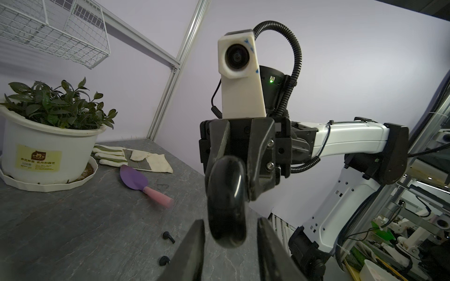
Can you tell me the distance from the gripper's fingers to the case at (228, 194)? Roughly 2.6cm.
